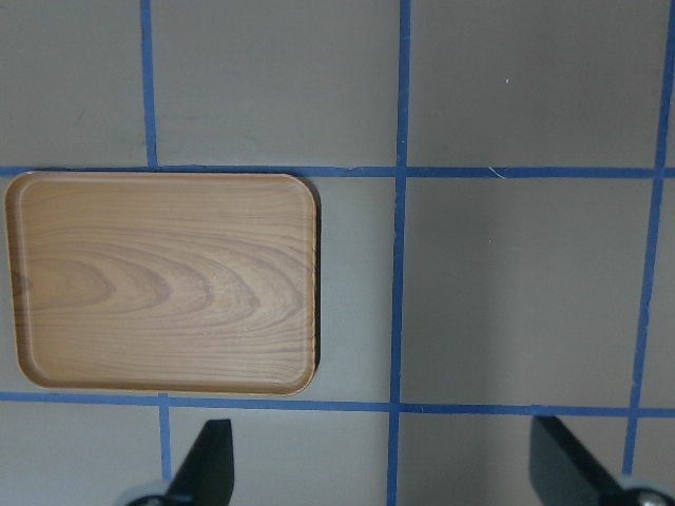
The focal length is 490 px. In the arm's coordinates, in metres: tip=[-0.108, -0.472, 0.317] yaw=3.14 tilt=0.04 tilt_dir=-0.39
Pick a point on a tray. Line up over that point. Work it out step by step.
Tray: at (158, 281)
Where the gripper would land: (367, 280)
Gap right in the image ≈ -0.211 m
Gap up in the image ≈ 0.003 m
Image right, in the arm's axes = (cos(yaw), sin(yaw)) = (cos(3.14), sin(3.14)) = (-1.000, 0.002)
Image up, in the arm's axes = (-sin(yaw), cos(yaw)) = (-0.002, -1.000)
Move = gap right × image right + gap up × image up = -0.211 × (-1.000, 0.002) + 0.003 × (-0.002, -1.000) = (0.211, -0.003) m
New position = tip + move = (-0.108, -0.472) + (0.211, -0.003) = (0.103, -0.475) m
Distance to move = √(0.211² + (-0.003)²) = 0.211 m
Lined up to begin with (within 0.02 m)? 0.211 ≥ 0.02, so no
